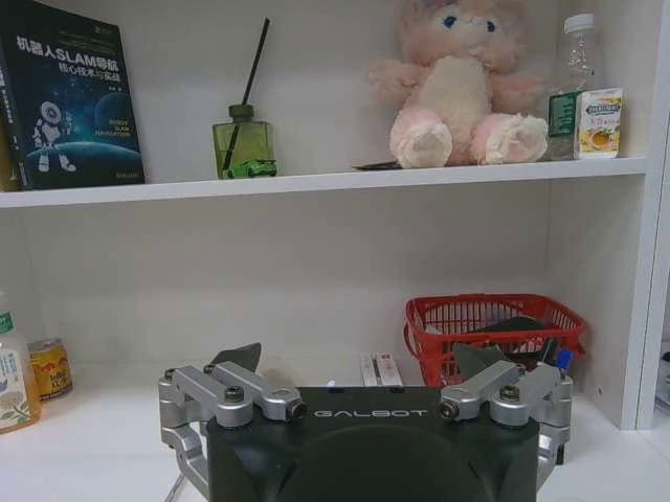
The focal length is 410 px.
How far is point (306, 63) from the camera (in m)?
0.646
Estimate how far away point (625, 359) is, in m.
0.495
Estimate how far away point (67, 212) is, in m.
0.717
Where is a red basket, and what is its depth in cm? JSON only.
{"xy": [464, 314], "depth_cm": 71.1}
